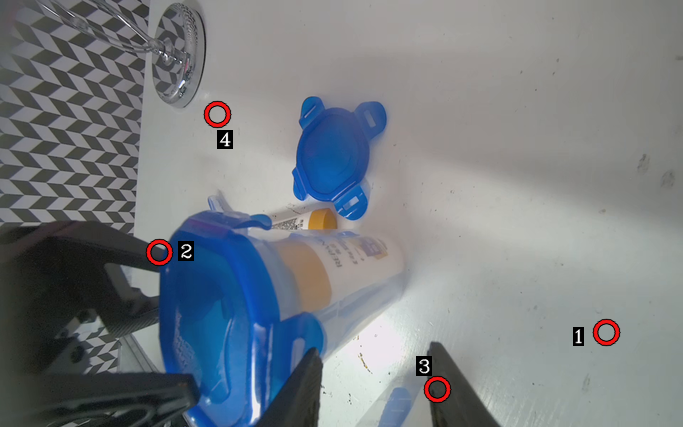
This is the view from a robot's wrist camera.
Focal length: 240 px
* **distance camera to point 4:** 36 cm
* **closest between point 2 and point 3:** point 3
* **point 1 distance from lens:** 14 cm
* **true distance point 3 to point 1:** 14 cm
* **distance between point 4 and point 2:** 30 cm
